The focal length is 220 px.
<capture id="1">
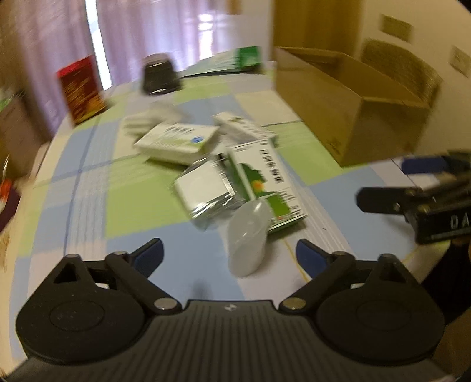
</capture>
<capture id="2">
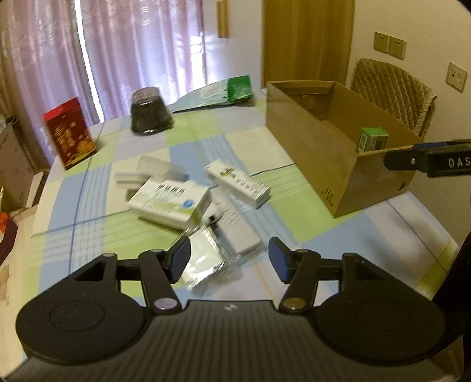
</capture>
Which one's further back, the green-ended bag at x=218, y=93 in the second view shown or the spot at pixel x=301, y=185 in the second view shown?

the green-ended bag at x=218, y=93 in the second view shown

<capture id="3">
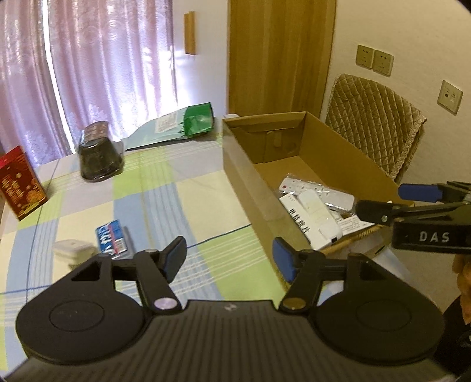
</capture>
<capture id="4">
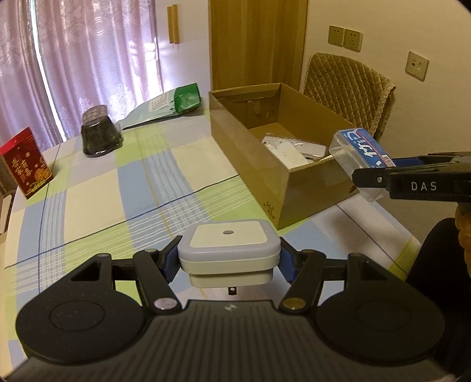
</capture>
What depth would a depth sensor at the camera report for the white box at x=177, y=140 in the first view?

31.3 centimeters

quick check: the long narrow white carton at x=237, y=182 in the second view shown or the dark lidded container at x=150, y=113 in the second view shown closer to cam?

the long narrow white carton

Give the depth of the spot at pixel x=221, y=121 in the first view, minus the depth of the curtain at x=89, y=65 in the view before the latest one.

-60.7 centimeters

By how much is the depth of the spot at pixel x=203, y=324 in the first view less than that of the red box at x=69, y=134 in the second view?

37.2 centimeters

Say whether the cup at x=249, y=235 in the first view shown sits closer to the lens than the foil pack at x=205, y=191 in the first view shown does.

yes

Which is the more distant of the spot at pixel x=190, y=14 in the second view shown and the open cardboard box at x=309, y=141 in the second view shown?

the spot at pixel x=190, y=14 in the second view shown

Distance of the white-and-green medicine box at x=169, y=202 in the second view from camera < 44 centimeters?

yes

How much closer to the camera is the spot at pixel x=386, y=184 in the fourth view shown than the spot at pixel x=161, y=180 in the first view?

17.6 centimeters

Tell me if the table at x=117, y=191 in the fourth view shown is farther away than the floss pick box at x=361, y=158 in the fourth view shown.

yes

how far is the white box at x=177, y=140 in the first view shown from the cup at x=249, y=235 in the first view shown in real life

19.6 centimeters

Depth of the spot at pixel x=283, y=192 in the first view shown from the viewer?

25.1 centimeters

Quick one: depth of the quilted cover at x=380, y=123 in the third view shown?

63.6 centimeters

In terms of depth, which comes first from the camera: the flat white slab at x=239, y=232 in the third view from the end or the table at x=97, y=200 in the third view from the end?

the flat white slab

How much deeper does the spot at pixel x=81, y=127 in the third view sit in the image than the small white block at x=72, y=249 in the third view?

93.2 centimeters

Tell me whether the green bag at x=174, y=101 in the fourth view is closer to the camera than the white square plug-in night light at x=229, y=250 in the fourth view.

no

